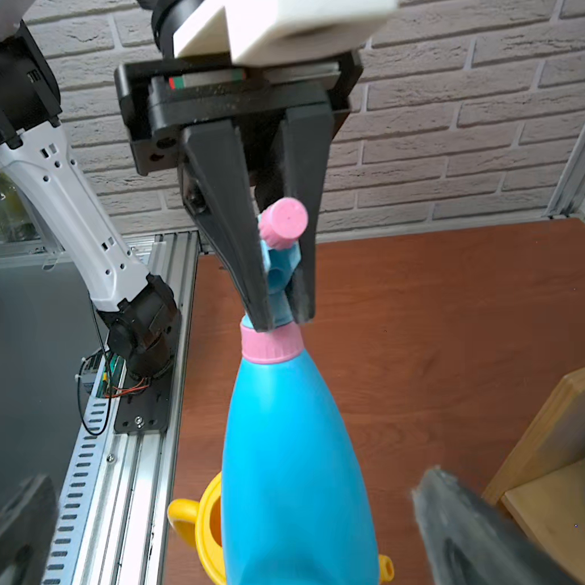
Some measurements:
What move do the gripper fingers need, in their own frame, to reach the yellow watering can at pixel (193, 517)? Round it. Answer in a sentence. Travel 2 in to the left, 9 in down and 6 in forward.
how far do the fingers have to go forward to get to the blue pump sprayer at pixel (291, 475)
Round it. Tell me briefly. Approximately 2 in.
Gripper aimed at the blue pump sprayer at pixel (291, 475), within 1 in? no
